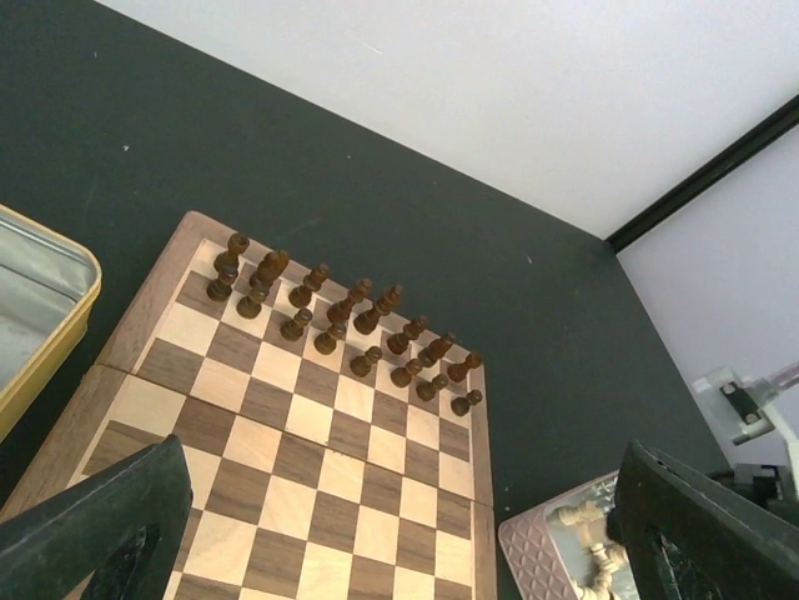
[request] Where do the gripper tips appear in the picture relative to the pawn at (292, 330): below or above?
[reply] Below.
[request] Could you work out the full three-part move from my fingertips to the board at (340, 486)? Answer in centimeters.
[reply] Left by 4.1 centimeters; down by 16.6 centimeters; forward by 15.6 centimeters.
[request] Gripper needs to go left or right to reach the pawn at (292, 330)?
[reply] Left.
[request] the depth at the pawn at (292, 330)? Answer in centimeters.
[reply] 34.4 centimeters.
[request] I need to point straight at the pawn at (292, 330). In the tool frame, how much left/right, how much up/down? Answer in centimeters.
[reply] Left by 8.0 centimeters; down by 9.4 centimeters.
